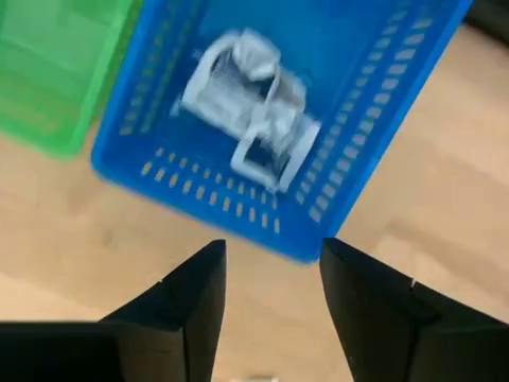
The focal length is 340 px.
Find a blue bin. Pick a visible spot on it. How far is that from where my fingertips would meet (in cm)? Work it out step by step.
Where the fingertips would meet: pixel (271, 252), depth ≈ 10.9 cm
Blue bin: pixel (361, 47), depth ≈ 18.3 cm
Ahead = object depth − fingertip depth = 18.3 − 10.9 = 7.4 cm
Right of the fingertips ≈ 5.5 cm
Down from the fingertips ≈ -9.7 cm
Total distance = √(ahead² + right² + down²) = √(7.4² + 5.5² + (-9.7)²) = 13.4 cm
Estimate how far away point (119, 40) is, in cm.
13.1
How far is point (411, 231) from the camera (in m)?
0.220
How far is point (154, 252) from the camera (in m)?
0.219
